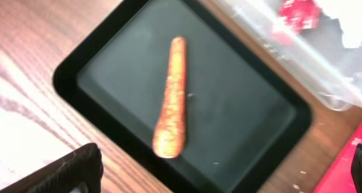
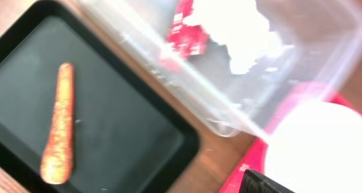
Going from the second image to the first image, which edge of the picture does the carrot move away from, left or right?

Left.

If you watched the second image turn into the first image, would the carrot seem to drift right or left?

Right.

